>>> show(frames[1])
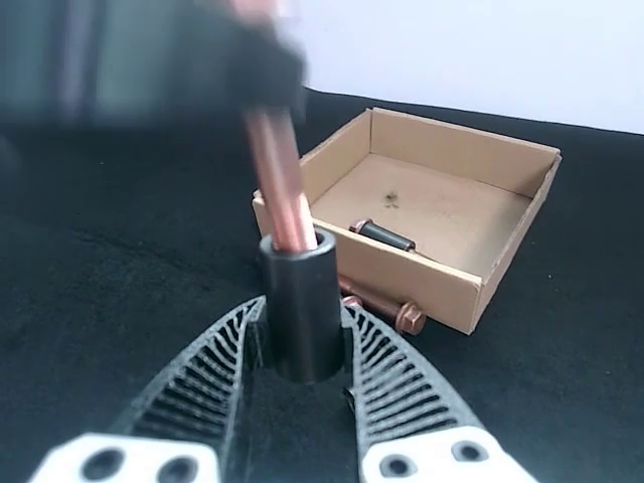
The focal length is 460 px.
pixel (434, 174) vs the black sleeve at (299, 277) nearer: The black sleeve at (299, 277)
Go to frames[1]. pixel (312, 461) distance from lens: 8.5 in
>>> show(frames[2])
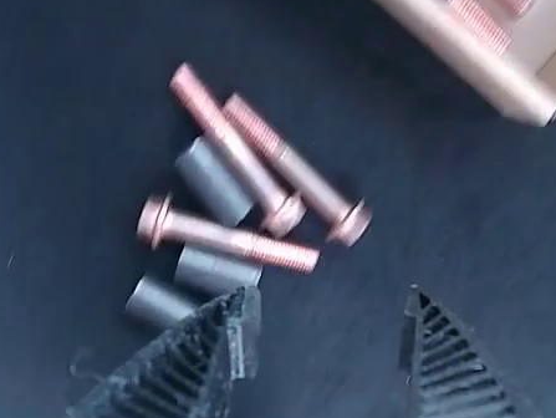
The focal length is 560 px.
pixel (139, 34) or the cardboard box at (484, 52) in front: The cardboard box at (484, 52)
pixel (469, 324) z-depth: 10.1 in
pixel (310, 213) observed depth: 9.8 in
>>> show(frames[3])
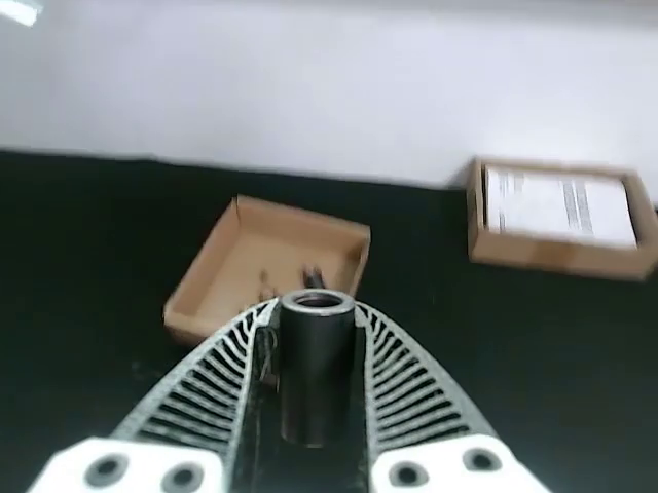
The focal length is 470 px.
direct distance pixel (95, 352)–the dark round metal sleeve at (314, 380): 16.0 in
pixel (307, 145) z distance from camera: 22.8 in
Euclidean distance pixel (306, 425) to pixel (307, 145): 19.1 in
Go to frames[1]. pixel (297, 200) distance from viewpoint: 4.4 in
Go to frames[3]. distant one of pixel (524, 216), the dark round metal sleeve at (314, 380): Pixel (524, 216)
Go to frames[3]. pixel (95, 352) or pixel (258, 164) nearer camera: Pixel (95, 352)
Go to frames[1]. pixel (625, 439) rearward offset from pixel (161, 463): 5.4 in
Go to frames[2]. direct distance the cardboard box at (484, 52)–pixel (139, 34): 5.3 in
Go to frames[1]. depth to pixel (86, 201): 16.3 in
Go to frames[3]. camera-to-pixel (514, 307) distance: 18.6 in
